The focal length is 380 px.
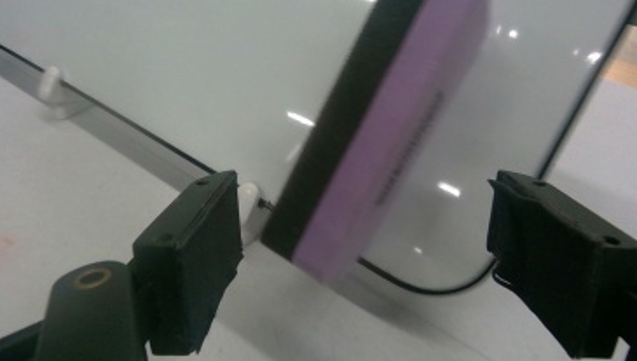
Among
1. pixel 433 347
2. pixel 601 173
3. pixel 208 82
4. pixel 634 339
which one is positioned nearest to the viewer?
pixel 634 339

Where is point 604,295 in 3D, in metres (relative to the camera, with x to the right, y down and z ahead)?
(0.052, 0.021, 0.067)

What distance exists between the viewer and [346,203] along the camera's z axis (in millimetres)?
121

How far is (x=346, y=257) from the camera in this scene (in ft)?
0.45

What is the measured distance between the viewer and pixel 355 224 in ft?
0.41

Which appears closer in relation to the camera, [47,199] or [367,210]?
[367,210]

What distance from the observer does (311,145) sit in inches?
4.94

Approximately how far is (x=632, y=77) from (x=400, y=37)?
0.40 m

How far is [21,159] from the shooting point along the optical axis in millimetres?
241

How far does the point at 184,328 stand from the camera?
72mm

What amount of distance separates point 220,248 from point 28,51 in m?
0.27

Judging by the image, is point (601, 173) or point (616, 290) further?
point (601, 173)

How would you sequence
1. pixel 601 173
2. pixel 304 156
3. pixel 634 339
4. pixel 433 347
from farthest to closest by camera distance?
1. pixel 601 173
2. pixel 433 347
3. pixel 304 156
4. pixel 634 339

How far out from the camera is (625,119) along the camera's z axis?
0.29 metres

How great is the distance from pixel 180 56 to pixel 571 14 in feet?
0.61

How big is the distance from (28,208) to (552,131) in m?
0.26

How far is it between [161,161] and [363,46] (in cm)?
17.3

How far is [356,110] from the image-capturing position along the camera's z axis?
0.391ft

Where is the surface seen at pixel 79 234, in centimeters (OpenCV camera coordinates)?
(-12.8, 2.9, 20.7)

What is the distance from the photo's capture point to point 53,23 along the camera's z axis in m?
0.25

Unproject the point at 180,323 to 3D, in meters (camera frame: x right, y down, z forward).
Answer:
(-0.025, 0.027, 0.071)

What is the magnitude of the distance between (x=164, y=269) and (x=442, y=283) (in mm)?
122
